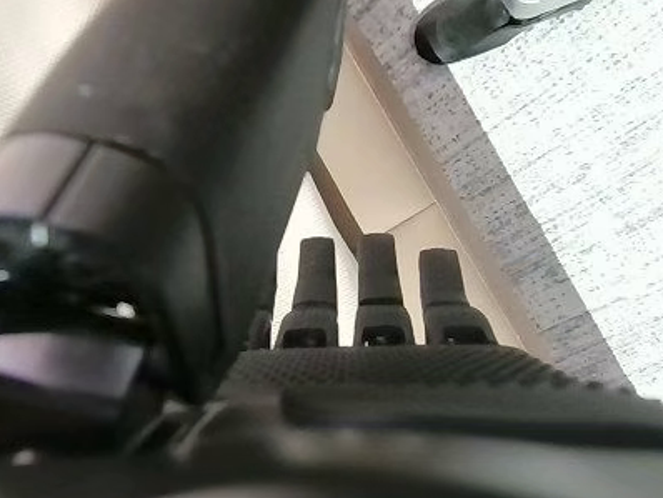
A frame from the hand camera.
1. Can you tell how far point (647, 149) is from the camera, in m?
0.668
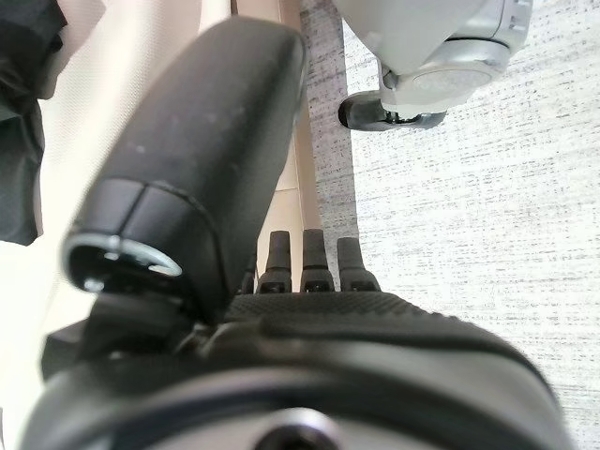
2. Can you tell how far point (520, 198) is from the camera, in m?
0.591
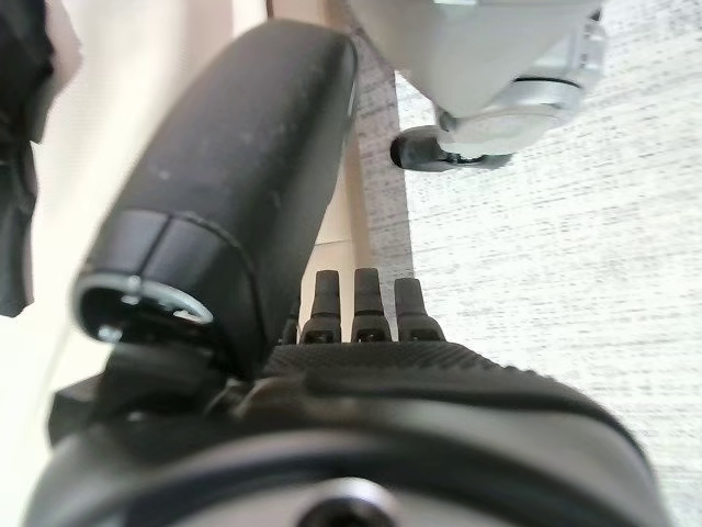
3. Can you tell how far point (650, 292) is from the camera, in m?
0.582
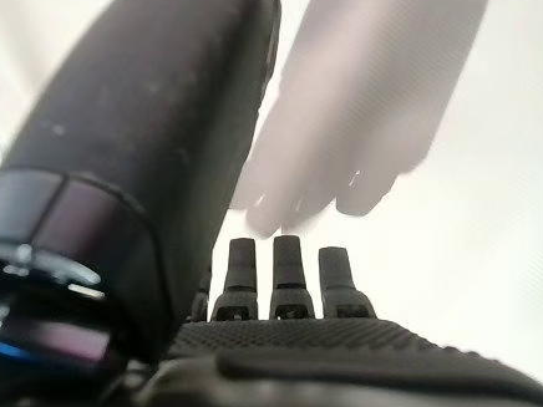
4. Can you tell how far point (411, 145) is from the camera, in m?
0.263
